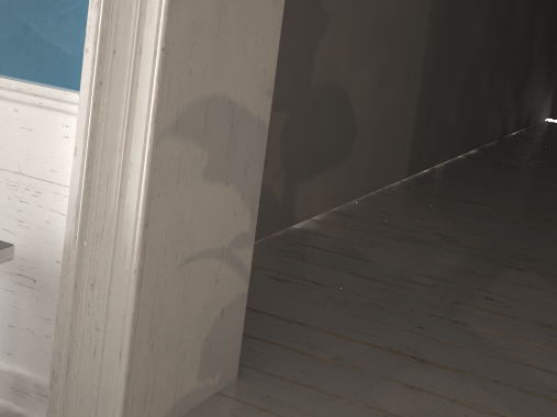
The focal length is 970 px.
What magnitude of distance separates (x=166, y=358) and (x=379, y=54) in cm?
217

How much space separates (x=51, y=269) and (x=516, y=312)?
4.75 feet

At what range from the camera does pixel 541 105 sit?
681 cm

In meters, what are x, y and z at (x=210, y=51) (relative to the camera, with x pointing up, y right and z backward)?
(0.27, -0.12, -1.66)

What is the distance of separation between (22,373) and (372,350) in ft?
2.81

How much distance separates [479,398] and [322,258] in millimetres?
930

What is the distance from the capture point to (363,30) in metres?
3.48

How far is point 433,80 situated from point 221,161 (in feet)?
9.05

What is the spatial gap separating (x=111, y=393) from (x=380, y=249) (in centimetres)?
161

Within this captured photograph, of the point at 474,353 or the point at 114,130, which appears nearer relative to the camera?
the point at 114,130

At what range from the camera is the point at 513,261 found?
126 inches

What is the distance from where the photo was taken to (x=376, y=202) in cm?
379

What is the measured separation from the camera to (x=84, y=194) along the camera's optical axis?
5.29ft

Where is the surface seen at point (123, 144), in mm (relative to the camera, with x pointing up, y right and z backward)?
(105, -252, -1583)

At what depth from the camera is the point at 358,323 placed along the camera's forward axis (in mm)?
2474

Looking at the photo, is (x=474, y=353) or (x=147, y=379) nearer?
(x=147, y=379)

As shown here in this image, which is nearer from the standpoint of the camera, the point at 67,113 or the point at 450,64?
the point at 67,113

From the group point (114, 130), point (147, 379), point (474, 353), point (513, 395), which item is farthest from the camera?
point (474, 353)

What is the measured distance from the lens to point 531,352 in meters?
2.43

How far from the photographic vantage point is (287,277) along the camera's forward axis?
276 centimetres

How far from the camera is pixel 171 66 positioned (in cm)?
157

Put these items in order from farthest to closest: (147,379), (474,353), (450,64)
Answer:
(450,64) → (474,353) → (147,379)

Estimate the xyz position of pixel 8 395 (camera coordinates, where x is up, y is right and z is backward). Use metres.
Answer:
(-0.33, -0.48, -1.80)
